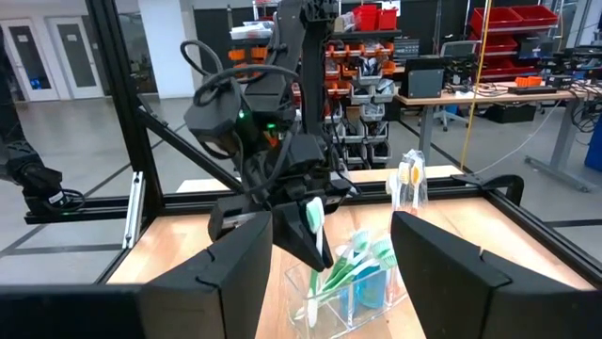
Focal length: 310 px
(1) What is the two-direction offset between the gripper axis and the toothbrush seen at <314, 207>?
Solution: Right by 0.2 cm / down by 9.6 cm
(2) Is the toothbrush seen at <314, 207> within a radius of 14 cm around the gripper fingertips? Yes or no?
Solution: No
